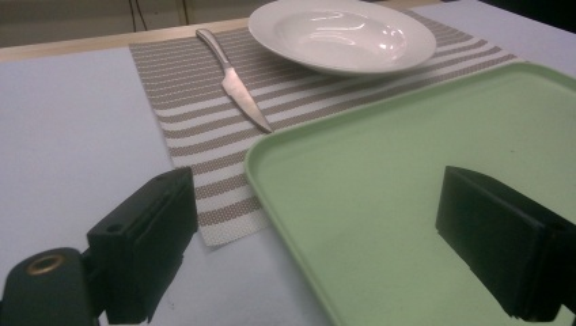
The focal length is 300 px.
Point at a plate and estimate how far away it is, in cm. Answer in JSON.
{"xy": [340, 33], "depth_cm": 39.0}
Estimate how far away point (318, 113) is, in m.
0.272
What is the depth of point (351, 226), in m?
0.186
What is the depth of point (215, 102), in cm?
27.4
